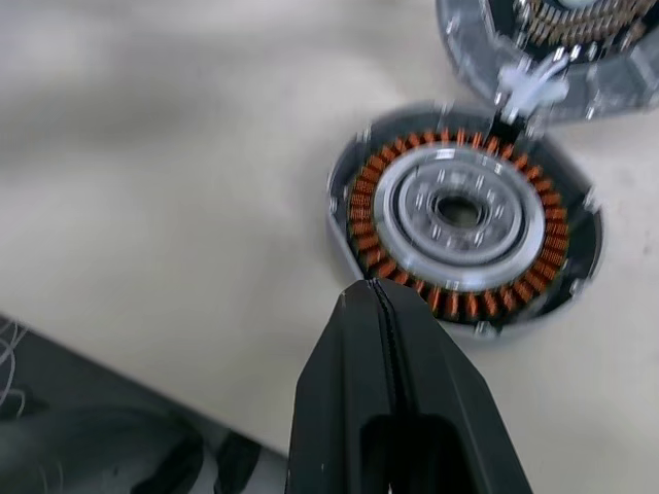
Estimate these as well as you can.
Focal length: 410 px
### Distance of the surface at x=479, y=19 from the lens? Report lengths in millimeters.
143

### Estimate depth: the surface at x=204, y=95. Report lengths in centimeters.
20

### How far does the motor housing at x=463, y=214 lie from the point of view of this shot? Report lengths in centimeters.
15

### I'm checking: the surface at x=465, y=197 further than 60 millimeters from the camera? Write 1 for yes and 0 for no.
1

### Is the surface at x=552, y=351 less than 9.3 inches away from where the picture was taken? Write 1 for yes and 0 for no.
1

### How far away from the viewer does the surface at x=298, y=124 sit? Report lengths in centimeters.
19

